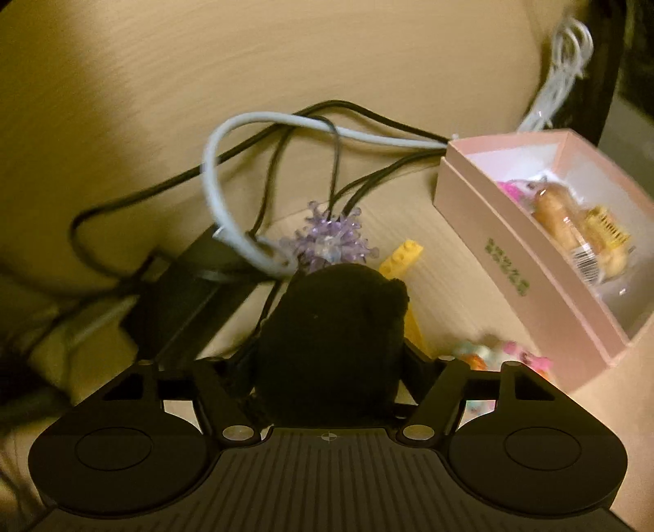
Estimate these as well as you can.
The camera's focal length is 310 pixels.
what depth is the point at (369, 23) at -> Estimated at 16.8cm.
How far do you reckon the point at (354, 452) is from the point at (303, 339)? -> Close to 5.6cm.
What's the range from the camera to the point at (354, 452)? -> Roughly 5.4cm.
From the point at (491, 207), how far is the point at (372, 446)? -> Roughly 17.9cm in a straight line.
Please identify which of the point at (330, 12) and the point at (303, 339) is nearest the camera. -> The point at (303, 339) sits closer.
Please report the distance between the lens and the point at (491, 207). -> Estimated at 18.3cm.
